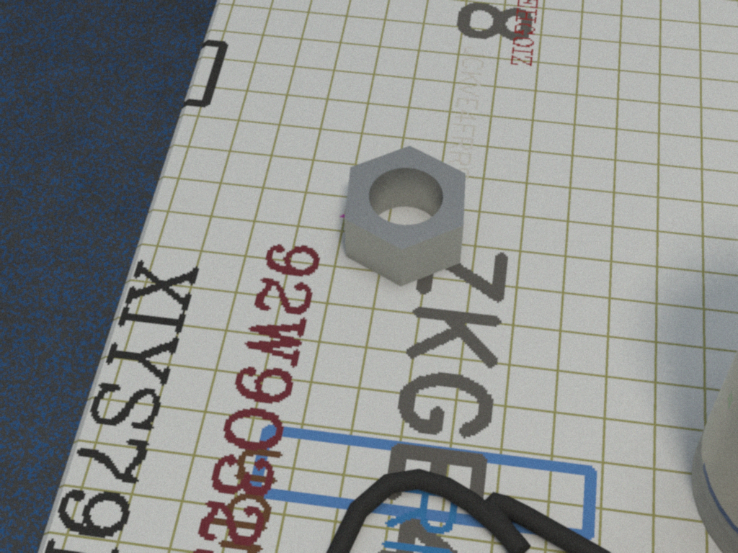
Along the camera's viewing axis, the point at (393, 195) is 42.7 cm out.
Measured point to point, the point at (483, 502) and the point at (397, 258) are 8.5 cm apart.
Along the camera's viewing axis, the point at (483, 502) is 35.9 cm out.
